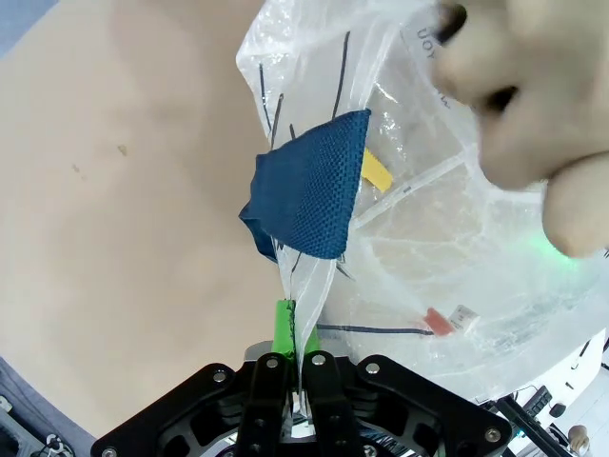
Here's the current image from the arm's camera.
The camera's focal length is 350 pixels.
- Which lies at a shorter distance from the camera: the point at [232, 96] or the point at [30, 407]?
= point at [232, 96]
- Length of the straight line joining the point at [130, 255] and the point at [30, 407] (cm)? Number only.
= 140.0
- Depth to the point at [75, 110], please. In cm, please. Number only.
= 29.0
